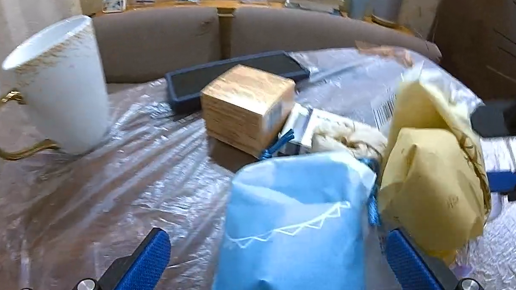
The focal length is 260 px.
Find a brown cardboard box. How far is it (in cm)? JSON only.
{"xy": [248, 105], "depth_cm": 18.7}
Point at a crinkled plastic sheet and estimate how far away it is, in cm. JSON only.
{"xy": [66, 216], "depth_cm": 15.6}
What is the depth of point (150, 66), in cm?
103.7
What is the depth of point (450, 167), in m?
0.106
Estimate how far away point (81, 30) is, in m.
0.139
